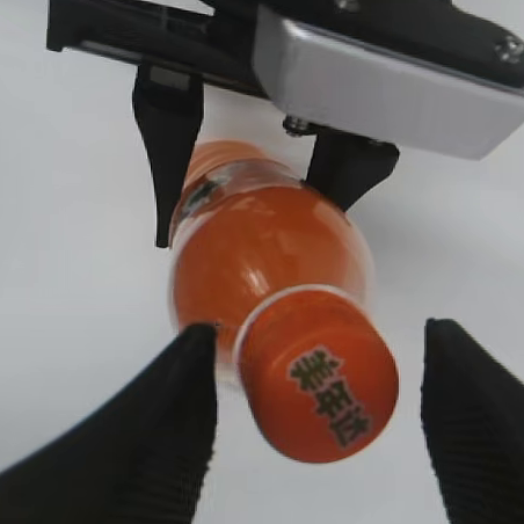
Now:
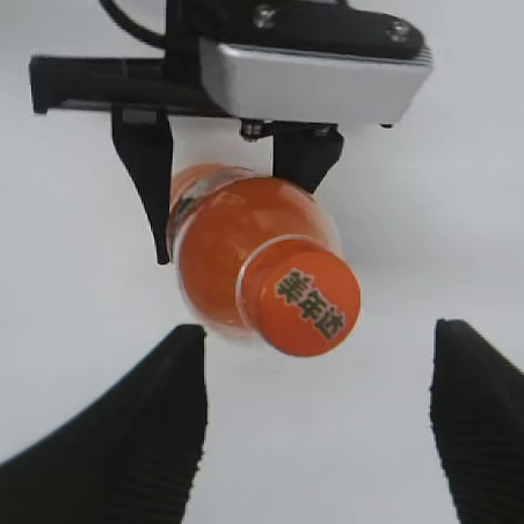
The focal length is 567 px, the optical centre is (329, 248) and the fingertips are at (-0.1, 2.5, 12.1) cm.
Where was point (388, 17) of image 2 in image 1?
[501, 30]
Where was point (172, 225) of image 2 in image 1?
[180, 210]
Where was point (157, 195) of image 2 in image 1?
[170, 176]
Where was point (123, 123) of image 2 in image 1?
[149, 82]
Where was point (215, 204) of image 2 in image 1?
[236, 208]
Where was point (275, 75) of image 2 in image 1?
[346, 77]
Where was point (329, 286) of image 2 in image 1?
[360, 375]
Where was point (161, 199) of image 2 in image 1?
[175, 183]
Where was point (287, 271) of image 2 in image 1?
[310, 347]
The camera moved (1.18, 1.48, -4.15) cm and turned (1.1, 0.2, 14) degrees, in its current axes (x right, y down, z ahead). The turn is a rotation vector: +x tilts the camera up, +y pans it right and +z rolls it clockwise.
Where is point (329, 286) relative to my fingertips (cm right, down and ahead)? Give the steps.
Match in image 1: (360, 375)
Lens distortion: small
With the camera's turn undone = (360, 375) rotated by (-1.1, -0.2, -14) degrees = (389, 375)
Parallax in y = 375 - 286 = 89 px
Pixels from centre = 375 - 248 = 127 px
Depth = (focal length · move down - pixels from centre · move ahead) / parallax = (567 · 1.48 - 127 · (-4.15)) / 89 = (839.16 - (-527.05)) / 89 = 1366.21 / 89 = 15.4 cm
Right of the camera = (x - centre x) · depth / focal length = (329 - 329) · 15.4 / 567 = 0.0 cm
Down from the camera = (y - centre y) · depth / focal length = (286 - 248) · 15.4 / 567 = 1.0 cm
From the fingertips = (right, down, depth) - fingertips = (0.0, 1.0, 15.4) - (-0.1, 2.5, 12.1) = (0.1, -1.5, 3.3) cm
Would closing now pinch that exact spot? no
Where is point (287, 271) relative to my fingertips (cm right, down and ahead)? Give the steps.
Match in image 1: (310, 347)
Lens distortion: small
With the camera's turn undone = (310, 347) rotated by (-1.1, -0.2, -14) degrees = (334, 360)
Parallax in y = 360 - 271 = 89 px
Pixels from centre = 360 - 248 = 112 px
Depth = (focal length · move down - pixels from centre · move ahead) / parallax = (567 · 1.48 - 112 · (-4.15)) / 89 = (839.16 - (-464.8)) / 89 = 1303.96 / 89 = 14.7 cm
Right of the camera = (x - centre x) · depth / focal length = (287 - 329) · 14.7 / 567 = -1.1 cm
Down from the camera = (y - centre y) · depth / focal length = (271 - 248) · 14.7 / 567 = 0.6 cm
From the fingertips = (right, down, depth) - fingertips = (-1.1, 0.6, 14.7) - (-0.1, 2.5, 12.1) = (-1.0, -1.9, 2.6) cm
Would closing now pinch that exact spot? no
